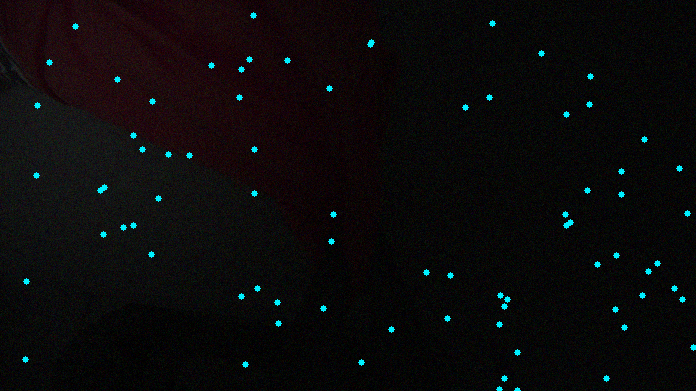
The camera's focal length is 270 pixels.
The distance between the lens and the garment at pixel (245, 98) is 0.110 meters.
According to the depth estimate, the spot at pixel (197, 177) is 0.127 meters from the camera.
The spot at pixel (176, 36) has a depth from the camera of 0.112 meters.
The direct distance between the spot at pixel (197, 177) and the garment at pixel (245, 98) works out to 0.046 meters.
